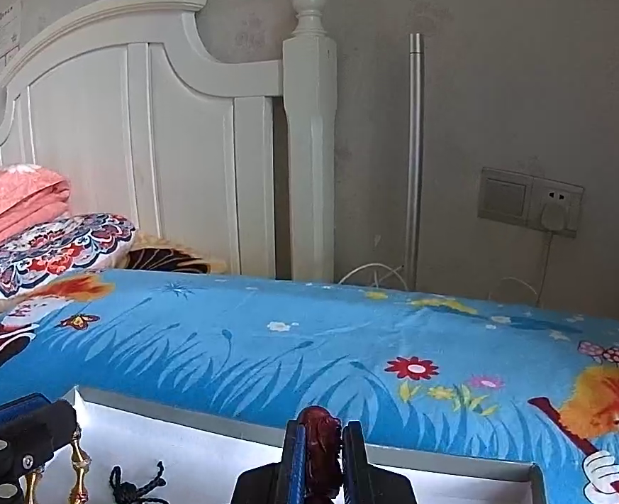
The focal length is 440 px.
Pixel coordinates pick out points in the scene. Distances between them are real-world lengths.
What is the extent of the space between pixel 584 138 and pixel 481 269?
11.57 inches

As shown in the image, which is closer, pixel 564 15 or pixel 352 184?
pixel 564 15

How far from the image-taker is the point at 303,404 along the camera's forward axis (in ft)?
0.941

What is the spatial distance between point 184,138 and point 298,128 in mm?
293

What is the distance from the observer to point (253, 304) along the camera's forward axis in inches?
16.86

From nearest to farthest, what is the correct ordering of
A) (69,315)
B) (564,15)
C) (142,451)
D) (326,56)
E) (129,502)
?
1. (129,502)
2. (142,451)
3. (69,315)
4. (564,15)
5. (326,56)

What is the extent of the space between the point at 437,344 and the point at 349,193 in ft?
1.622

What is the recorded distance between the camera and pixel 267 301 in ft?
1.427

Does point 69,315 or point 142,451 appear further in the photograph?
point 69,315

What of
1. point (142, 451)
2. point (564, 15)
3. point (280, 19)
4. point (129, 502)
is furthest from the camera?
point (280, 19)

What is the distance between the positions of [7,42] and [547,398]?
6.413ft

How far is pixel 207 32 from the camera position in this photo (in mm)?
858

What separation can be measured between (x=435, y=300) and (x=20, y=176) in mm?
1121

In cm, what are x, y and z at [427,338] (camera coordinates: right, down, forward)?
(10.3, 7.3, 36.4)

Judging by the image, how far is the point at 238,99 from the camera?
810mm

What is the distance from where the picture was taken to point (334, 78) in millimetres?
742

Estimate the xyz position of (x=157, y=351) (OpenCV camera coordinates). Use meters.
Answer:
(-0.132, 0.082, 0.355)

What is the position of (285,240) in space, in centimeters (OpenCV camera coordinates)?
(-4.7, -2.3, 86.2)

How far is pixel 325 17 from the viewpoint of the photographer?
2.401 ft

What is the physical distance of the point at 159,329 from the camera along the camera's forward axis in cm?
38.9

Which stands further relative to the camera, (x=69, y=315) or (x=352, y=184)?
(x=352, y=184)

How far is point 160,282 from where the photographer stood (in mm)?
471

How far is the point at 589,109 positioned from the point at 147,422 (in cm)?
71.7
